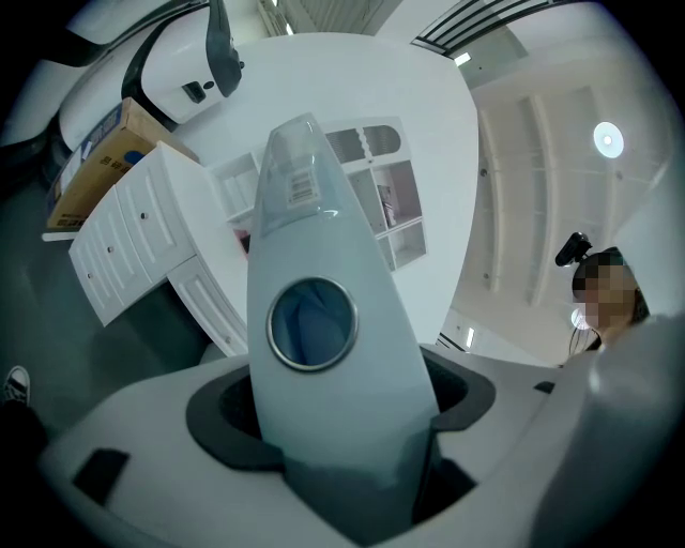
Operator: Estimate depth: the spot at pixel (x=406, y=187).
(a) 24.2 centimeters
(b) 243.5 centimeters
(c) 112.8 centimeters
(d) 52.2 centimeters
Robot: c
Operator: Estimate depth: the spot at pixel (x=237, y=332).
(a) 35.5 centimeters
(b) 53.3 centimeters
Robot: b
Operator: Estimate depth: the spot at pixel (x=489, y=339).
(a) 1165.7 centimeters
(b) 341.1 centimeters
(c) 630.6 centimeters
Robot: b
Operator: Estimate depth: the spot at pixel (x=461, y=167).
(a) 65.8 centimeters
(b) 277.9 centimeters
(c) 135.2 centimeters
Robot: c
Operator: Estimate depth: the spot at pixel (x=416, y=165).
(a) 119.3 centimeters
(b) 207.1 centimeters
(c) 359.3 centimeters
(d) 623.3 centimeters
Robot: a
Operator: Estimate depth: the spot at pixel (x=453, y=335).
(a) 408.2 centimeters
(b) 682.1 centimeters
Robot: a
